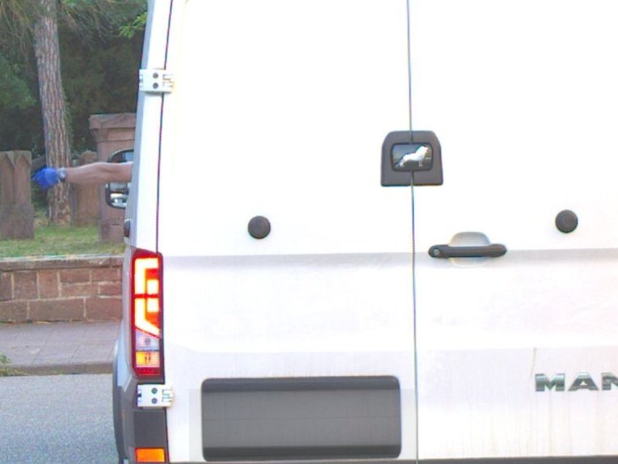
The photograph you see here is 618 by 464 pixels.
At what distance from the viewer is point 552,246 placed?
29.8ft

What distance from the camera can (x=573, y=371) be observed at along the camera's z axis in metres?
9.07

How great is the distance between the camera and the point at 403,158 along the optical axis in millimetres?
9090

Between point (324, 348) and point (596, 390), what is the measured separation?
90 cm

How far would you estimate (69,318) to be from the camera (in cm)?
2544

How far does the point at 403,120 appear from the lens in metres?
9.06

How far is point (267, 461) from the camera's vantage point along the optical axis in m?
9.07

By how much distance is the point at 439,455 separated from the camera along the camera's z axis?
29.7 ft

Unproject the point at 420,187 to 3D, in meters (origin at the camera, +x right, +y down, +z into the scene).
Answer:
(0.36, -0.15, 9.05)

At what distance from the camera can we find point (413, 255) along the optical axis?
9.09 meters

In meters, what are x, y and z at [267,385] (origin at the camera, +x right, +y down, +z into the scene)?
(-0.13, 0.50, 9.09)

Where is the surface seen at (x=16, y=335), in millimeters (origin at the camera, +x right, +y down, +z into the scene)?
(-2603, 913, 24537)

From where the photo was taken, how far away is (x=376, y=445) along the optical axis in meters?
9.06
